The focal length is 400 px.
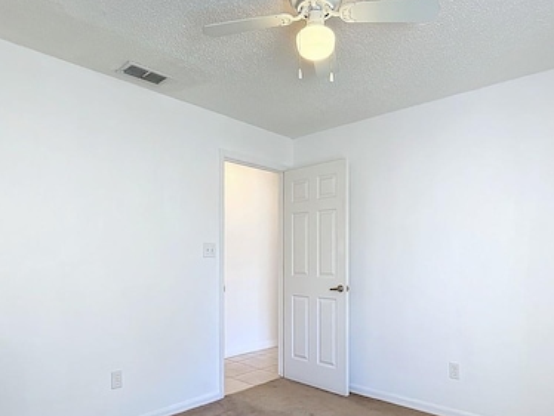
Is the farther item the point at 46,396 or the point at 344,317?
the point at 344,317

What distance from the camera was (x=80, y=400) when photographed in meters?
2.54

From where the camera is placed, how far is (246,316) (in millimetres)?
5101

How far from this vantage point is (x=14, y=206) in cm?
243

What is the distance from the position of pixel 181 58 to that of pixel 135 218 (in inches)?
44.1

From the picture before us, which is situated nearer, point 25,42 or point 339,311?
point 25,42

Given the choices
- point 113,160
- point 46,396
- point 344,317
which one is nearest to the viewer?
point 46,396

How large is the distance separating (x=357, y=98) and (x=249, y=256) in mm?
2769

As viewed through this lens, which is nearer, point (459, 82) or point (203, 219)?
point (459, 82)

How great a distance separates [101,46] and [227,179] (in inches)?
109

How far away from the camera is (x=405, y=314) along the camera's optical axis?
10.4ft

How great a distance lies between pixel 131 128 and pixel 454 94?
2362 mm

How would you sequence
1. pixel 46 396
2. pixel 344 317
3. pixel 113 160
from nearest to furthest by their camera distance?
pixel 46 396 < pixel 113 160 < pixel 344 317

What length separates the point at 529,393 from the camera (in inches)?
95.6

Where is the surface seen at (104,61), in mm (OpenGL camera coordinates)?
(-1061, 889, -2714)

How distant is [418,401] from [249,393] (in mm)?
1450

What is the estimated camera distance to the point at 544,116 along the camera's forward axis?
261 cm

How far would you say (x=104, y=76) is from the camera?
2.91 m

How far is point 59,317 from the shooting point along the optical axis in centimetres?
252

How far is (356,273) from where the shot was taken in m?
3.55

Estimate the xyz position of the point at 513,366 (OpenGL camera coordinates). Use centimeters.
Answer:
(161, -108, -253)

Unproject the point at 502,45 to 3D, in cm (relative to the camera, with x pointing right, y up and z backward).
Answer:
(130, 91, -234)

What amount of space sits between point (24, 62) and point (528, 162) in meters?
3.19
